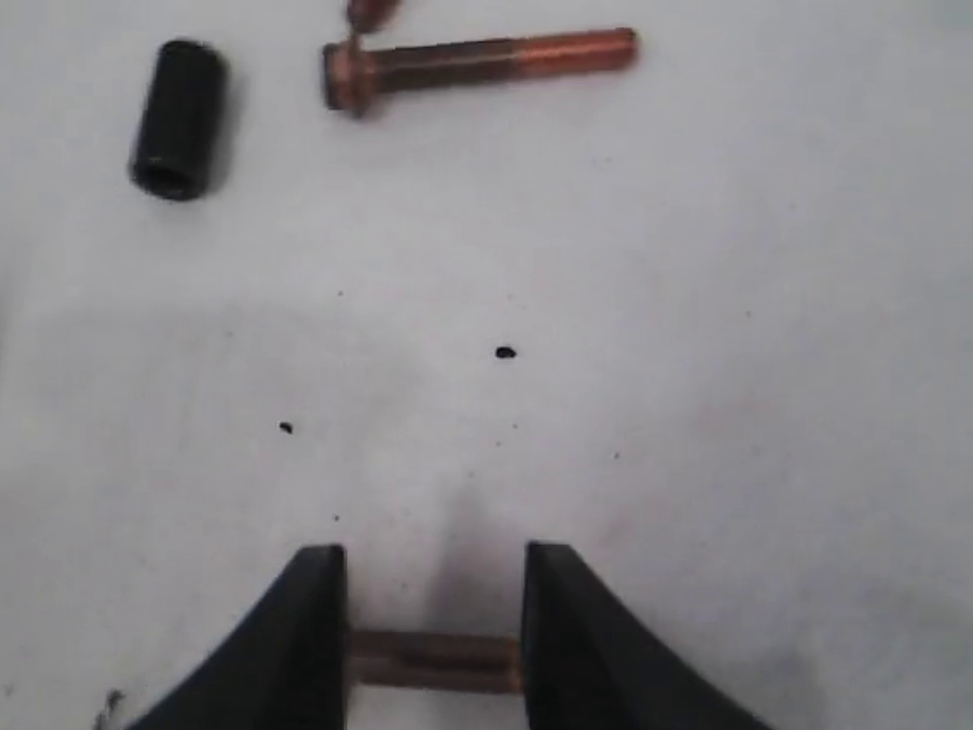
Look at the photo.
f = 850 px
[request] Ranking the loose black sleeve at 179,115 and the copper bolt at 434,657 by distance from the camera, which comes out farther?
[reply] The loose black sleeve.
[request] how long the loose black sleeve at 179,115 is?
[reply] Approximately 4.2 cm.
